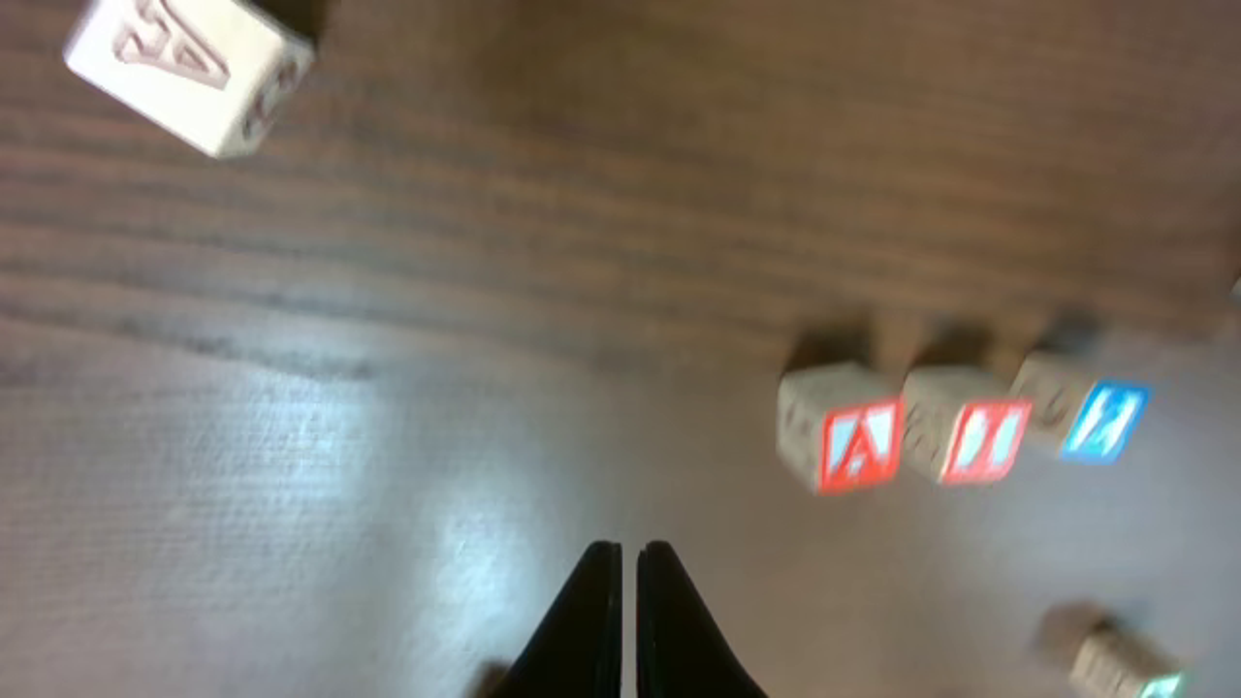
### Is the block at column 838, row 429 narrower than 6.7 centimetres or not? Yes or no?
Yes.

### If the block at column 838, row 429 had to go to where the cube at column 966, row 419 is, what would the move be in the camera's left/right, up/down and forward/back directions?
4.8 centimetres to the right, 0.2 centimetres up, 1.2 centimetres forward.

